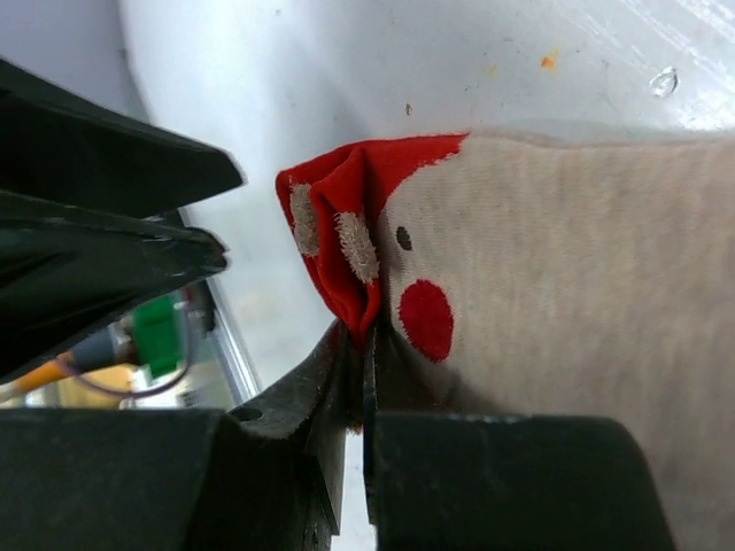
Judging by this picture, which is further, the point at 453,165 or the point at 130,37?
the point at 130,37

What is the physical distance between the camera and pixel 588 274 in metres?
0.075

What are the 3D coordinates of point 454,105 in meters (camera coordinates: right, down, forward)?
(0.017, -0.037, 0.100)

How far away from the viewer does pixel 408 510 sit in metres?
0.029

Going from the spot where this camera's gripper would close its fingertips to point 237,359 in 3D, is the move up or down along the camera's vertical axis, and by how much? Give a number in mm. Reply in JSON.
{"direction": "down", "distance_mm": 57}

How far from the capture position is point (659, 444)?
70mm

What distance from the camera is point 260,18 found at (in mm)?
180

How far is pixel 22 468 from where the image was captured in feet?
0.102

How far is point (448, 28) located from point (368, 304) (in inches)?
2.80

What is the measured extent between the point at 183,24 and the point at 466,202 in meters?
0.283

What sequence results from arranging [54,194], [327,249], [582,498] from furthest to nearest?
[54,194] > [327,249] > [582,498]

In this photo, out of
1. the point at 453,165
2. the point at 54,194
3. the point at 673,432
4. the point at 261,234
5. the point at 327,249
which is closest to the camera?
the point at 673,432

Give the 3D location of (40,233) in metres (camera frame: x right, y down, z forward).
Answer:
(-0.083, -0.010, 0.110)

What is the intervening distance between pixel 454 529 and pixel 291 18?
0.557 feet

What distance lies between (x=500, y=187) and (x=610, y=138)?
0.020 m

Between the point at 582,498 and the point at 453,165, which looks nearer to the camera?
the point at 582,498

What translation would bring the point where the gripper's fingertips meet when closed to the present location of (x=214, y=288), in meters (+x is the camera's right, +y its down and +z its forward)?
(-0.144, -0.004, 0.263)

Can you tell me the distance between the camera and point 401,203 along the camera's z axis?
0.110 metres

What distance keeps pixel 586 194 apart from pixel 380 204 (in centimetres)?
5.7

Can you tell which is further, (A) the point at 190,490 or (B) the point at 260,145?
(B) the point at 260,145

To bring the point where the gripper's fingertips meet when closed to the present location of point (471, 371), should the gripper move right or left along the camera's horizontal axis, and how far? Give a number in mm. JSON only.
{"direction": "right", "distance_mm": 27}

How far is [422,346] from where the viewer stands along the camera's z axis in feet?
0.384

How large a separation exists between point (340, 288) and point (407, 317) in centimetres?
2.1

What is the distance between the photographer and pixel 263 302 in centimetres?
28.2

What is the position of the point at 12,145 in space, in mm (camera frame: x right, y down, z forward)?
(-108, -38, 132)

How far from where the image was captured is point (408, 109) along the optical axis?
4.52 inches

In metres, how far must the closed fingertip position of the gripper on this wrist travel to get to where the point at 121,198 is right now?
0.092
